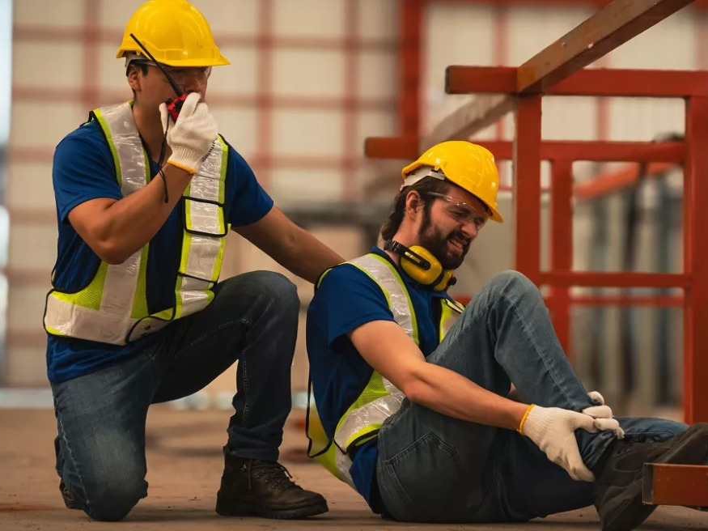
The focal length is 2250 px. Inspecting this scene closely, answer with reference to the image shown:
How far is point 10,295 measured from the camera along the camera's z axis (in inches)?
1027

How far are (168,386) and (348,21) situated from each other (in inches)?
822

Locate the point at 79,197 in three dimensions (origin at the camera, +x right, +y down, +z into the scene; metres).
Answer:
(-0.70, -0.17, 5.76)

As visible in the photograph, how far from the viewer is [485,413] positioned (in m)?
5.07

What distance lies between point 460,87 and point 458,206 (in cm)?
192

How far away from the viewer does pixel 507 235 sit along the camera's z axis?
1158cm

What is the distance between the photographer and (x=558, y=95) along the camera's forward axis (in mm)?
8210

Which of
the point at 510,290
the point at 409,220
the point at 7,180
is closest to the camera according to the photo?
the point at 510,290

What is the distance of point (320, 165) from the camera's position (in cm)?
2701

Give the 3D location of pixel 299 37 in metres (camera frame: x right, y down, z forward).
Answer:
(-0.65, -2.74, 27.10)

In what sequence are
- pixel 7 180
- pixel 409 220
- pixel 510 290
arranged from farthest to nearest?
pixel 7 180, pixel 409 220, pixel 510 290

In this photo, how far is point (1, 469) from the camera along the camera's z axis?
9.15 metres

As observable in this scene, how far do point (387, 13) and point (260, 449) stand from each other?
2146 centimetres

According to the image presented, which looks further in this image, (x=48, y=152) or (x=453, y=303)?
(x=48, y=152)

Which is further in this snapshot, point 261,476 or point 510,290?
point 261,476

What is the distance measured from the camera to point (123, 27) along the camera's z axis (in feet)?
86.2

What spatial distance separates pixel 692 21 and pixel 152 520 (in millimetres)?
22036

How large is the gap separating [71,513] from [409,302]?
3.86 feet

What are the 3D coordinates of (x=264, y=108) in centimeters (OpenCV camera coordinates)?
(-106, -187, 2697)

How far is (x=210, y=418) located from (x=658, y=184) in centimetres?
726

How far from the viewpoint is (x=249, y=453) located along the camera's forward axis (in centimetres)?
622

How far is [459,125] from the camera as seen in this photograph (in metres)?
9.49

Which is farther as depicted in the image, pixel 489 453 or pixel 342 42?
pixel 342 42
